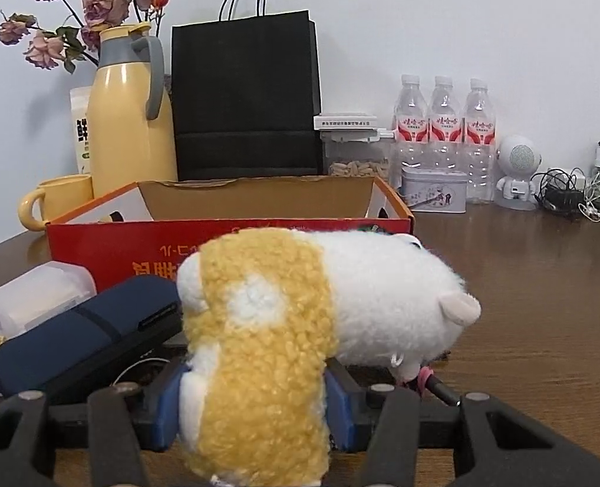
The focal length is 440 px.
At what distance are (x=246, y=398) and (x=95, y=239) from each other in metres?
0.300

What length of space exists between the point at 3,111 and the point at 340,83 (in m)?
0.825

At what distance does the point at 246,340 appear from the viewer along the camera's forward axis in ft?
0.403

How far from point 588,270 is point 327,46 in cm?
58.4

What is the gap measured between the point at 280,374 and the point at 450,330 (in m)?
0.073

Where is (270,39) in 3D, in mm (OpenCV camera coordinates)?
(-41, -336, 666)

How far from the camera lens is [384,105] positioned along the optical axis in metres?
0.775

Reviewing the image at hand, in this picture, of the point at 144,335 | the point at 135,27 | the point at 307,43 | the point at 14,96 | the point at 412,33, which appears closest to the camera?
the point at 144,335

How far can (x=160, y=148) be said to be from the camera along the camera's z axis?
2.072 ft

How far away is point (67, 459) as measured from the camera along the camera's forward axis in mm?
180

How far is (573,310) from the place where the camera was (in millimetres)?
338

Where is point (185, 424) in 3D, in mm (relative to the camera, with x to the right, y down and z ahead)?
(-30, 49, 109)

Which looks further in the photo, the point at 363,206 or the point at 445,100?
the point at 445,100

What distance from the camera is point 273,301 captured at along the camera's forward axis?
131 millimetres

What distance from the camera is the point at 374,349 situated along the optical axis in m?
0.147

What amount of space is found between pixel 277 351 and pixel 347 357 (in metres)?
0.032

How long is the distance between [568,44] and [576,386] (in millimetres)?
741

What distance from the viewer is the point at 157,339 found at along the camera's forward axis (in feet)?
0.821

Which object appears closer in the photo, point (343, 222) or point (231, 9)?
point (343, 222)

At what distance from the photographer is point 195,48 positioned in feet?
2.282

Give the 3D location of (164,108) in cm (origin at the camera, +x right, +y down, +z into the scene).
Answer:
(-20.1, -20.8, 62.3)

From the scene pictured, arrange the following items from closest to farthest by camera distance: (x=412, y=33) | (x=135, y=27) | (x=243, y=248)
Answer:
(x=243, y=248)
(x=135, y=27)
(x=412, y=33)

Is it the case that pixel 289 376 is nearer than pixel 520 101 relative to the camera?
Yes
